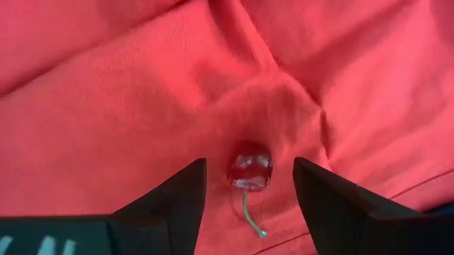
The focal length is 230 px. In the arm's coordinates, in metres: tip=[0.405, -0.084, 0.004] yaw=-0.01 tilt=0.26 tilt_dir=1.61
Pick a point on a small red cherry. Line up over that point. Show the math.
Small red cherry: pixel (250, 170)
Where the gripper would land: (253, 166)
Offset right in the picture ≈ -0.002 m
Offset up in the picture ≈ 0.001 m
Picture right, in the arm's axes = (cos(yaw), sin(yaw)) = (cos(-0.01), sin(-0.01)) = (1.000, -0.010)
Picture up, in the arm's axes = (-sin(yaw), cos(yaw)) = (0.010, 1.000)
Move = offset right * picture right + offset up * picture up = -0.002 * (1.000, -0.010) + 0.001 * (0.010, 1.000) = (-0.002, 0.001) m
New position = tip + move = (0.405, -0.084) + (-0.002, 0.001) = (0.403, -0.083) m
Distance to move = sqrt((-0.002)^2 + 0.001^2) = 0.002 m
Lined up before the move (within 0.02 m)? 0.002 < 0.02, so yes
